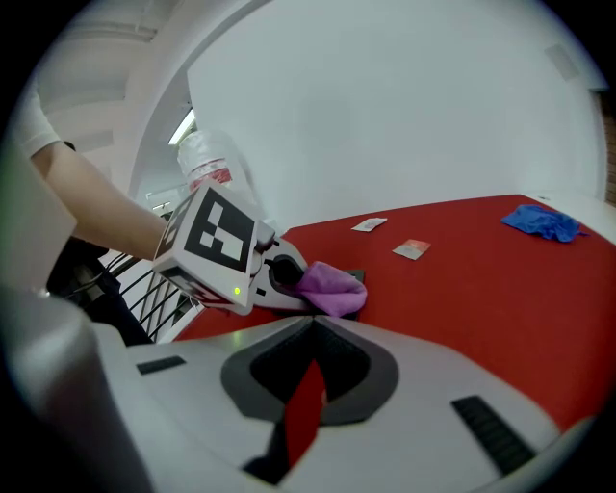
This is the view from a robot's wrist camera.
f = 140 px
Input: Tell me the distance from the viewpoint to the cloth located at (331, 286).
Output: 190mm from the camera.
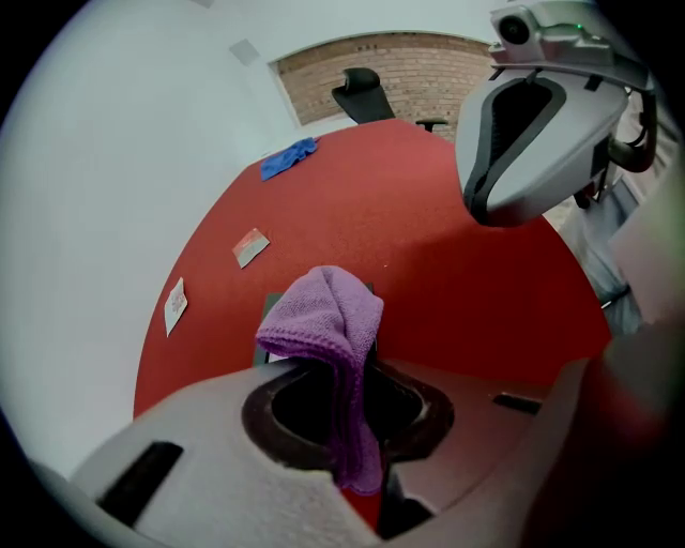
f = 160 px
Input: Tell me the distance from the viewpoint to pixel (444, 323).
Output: 120mm from the camera.
